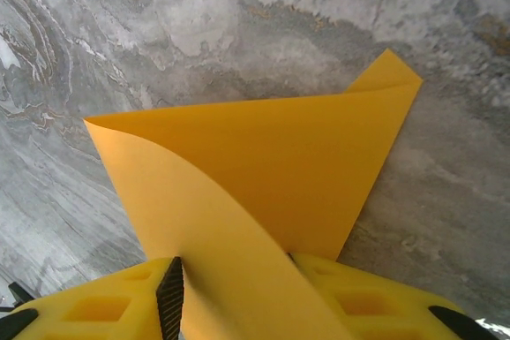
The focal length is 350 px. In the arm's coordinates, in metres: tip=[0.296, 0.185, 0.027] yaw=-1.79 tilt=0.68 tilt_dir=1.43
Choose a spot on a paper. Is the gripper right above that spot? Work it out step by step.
Paper: pixel (230, 186)
Spot straight below the gripper: (266, 236)
Gap right in the image ≈ -0.002 m
Gap up in the image ≈ 0.025 m
Image right, in the arm's axes = (cos(yaw), sin(yaw)) = (cos(-1.79), sin(-1.79)) = (-0.217, -0.976)
Image up, in the arm's axes = (-sin(yaw), cos(yaw)) = (0.976, -0.217)
Move = gap right × image right + gap up × image up = -0.002 × (-0.217, -0.976) + 0.025 × (0.976, -0.217) = (0.025, -0.003) m
Target = tip + move = (0.296, 0.185) + (0.025, -0.003) = (0.321, 0.182) m
Distance to move = √(0.025² + (-0.003)²) = 0.025 m
Lined up (within 0.02 m)? 0.025 ≥ 0.02, so no
